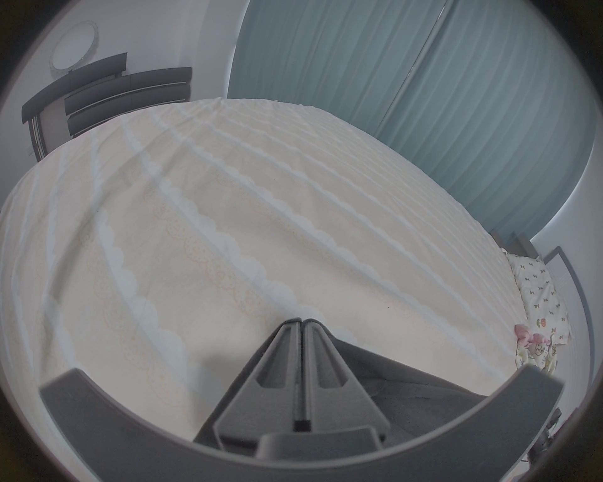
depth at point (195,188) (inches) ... 6
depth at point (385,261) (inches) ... 7
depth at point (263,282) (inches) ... 5
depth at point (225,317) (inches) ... 4
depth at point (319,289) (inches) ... 5
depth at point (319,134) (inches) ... 16
